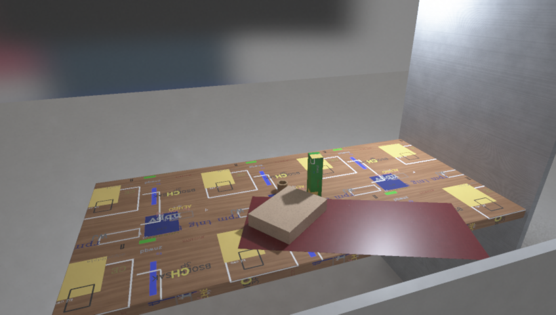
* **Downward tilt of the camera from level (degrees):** 25
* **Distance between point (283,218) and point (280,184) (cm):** 20
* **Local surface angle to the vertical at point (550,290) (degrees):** 0
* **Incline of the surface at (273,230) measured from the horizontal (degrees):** 89
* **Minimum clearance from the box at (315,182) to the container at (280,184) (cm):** 6
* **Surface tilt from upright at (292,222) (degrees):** 90
